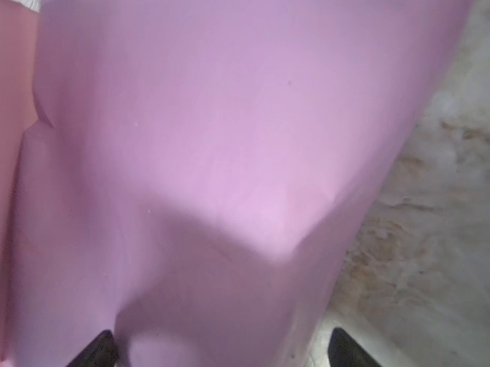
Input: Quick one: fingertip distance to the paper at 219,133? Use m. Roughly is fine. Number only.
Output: 0.07
